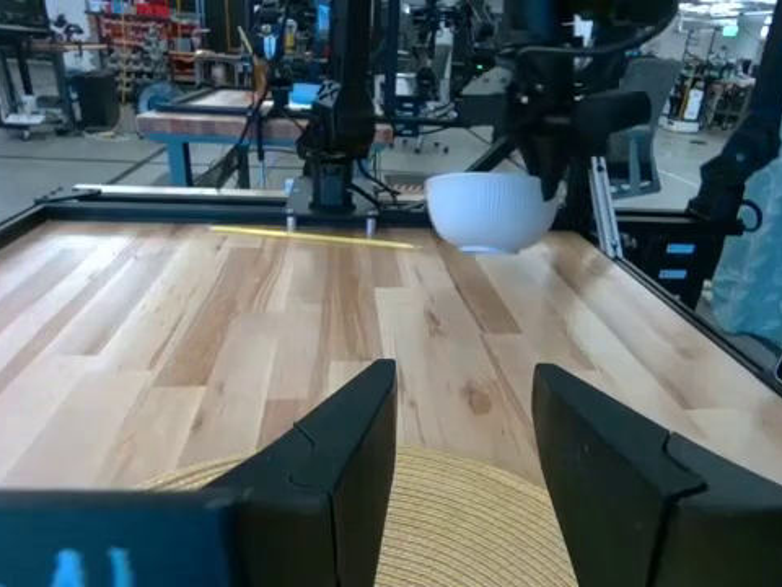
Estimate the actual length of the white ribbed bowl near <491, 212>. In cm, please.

Approx. 12.9 cm

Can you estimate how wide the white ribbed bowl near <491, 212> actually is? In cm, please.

Approx. 8.0 cm

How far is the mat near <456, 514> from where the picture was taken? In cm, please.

Approx. 30.3 cm

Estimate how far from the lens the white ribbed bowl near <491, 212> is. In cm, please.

Approx. 51.6 cm

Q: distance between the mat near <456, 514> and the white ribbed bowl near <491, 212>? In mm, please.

Approx. 300 mm

